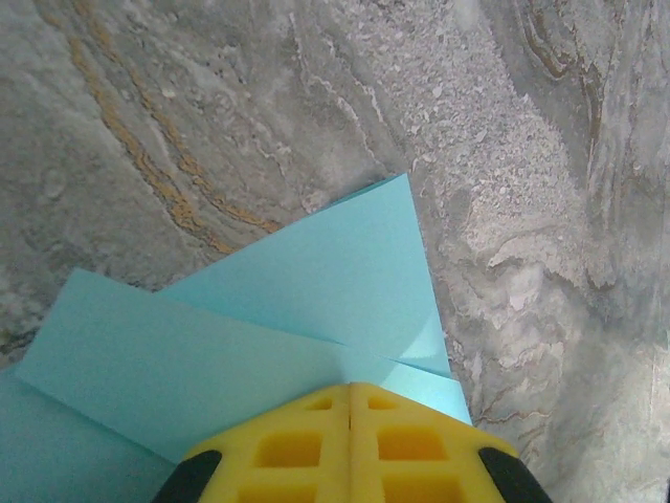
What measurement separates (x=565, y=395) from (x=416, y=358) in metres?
0.112

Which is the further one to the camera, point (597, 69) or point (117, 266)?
point (597, 69)

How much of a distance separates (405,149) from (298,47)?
3.6 centimetres

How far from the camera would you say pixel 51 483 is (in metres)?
0.060

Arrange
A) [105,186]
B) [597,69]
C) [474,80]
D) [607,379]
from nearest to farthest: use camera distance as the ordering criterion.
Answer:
[105,186], [474,80], [597,69], [607,379]

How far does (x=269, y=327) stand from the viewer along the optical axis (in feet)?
0.264

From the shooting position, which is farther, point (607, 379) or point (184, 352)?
point (607, 379)

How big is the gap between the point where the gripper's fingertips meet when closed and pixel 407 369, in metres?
0.022

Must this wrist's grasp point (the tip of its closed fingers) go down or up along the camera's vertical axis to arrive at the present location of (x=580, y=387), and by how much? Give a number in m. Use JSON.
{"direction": "down", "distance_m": 0.028}

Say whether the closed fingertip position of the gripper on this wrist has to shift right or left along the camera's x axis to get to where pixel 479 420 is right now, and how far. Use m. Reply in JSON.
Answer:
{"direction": "right", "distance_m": 0.045}

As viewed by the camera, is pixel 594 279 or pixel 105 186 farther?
pixel 594 279

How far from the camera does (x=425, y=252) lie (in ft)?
0.360

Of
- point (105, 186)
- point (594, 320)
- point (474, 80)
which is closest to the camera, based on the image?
point (105, 186)

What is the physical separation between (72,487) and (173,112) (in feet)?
0.198

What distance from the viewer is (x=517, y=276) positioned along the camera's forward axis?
0.468 feet

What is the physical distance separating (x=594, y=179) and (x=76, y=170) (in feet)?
0.630

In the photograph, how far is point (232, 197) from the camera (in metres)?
0.074

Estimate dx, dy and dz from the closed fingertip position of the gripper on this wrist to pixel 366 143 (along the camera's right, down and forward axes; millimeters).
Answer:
(5, -60, 0)

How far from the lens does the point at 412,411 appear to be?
0.248 ft

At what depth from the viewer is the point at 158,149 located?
0.065 m

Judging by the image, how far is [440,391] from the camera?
11.7 centimetres

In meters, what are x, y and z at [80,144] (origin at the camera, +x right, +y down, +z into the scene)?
(-0.038, -0.016, 0.059)

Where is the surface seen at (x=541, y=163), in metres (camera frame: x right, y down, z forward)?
(0.072, -0.032, 0.147)

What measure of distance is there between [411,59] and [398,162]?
1.01 inches

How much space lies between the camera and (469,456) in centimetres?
6.1

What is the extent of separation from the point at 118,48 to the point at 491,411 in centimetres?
14.4

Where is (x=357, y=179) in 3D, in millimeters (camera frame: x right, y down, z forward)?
(4, -16, 93)
